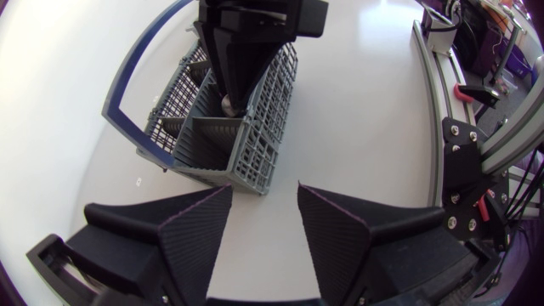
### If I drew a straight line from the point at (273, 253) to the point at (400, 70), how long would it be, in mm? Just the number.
370

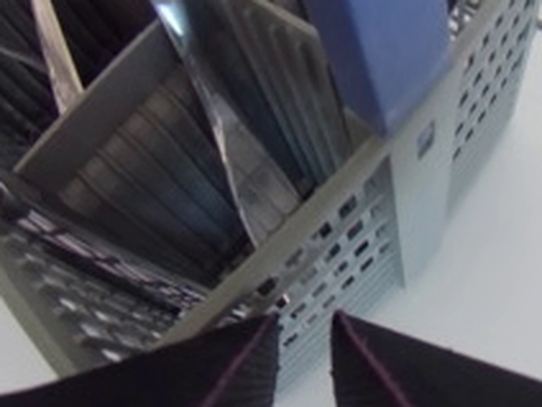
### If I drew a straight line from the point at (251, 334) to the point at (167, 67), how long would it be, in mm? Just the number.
78

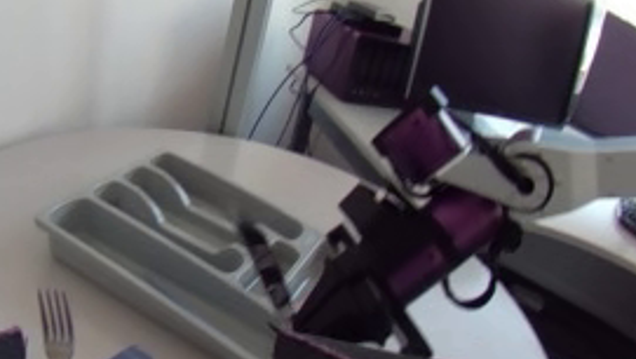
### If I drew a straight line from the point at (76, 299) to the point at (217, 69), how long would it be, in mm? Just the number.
992

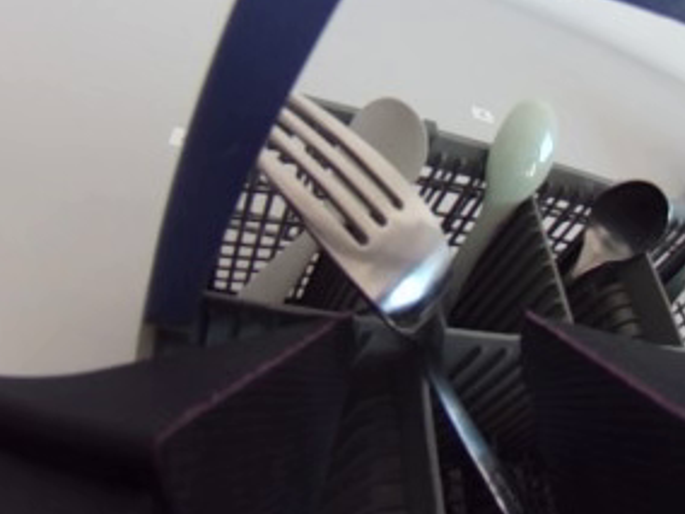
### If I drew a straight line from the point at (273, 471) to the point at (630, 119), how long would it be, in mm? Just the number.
560

